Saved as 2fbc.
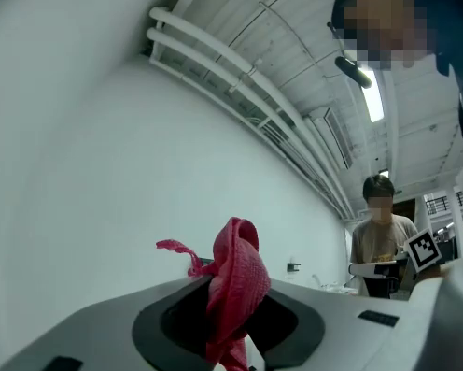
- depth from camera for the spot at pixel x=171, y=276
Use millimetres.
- Approx. 626 mm
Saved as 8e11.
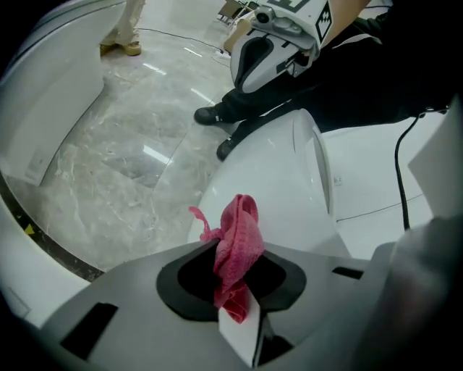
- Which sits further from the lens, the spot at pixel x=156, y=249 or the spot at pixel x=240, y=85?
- The spot at pixel x=156, y=249
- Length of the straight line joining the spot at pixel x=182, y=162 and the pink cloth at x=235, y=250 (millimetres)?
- Approx. 461 mm
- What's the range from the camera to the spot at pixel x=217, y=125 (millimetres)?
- Approx. 578 mm
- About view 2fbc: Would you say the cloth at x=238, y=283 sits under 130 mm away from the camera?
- Yes
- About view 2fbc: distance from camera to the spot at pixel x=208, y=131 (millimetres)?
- Approx. 1170 mm
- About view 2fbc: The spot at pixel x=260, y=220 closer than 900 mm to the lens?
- No
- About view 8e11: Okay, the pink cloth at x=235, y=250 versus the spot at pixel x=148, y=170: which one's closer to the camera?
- The pink cloth at x=235, y=250
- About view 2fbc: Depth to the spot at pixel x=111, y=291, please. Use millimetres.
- Approx. 417 mm
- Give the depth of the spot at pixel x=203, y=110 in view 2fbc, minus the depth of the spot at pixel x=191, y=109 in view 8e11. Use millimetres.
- 721 mm
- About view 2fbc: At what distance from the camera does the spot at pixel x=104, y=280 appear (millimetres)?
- Approx. 421 mm
